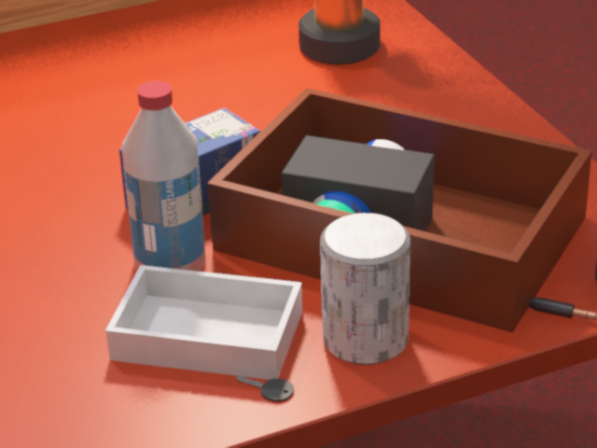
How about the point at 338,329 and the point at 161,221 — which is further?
the point at 161,221

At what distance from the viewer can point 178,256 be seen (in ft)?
4.516

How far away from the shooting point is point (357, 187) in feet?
4.527

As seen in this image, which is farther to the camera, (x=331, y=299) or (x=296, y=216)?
(x=296, y=216)

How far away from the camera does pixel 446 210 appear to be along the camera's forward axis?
147.1 centimetres

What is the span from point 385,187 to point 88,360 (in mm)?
309

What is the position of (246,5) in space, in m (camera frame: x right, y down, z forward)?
(-0.064, -0.271, 1.874)

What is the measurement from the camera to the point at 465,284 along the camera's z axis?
1310 millimetres

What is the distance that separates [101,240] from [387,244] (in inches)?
13.29

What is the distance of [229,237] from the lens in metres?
1.412

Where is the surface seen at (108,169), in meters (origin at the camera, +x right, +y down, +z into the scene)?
(-0.195, -0.056, 1.558)

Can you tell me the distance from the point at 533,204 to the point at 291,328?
1.000 ft

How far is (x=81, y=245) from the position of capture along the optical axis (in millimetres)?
1444

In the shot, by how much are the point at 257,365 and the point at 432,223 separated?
0.905 feet

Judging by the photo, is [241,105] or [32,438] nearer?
[32,438]

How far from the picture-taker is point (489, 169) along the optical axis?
1.472 meters

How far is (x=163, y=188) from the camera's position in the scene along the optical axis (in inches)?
52.51
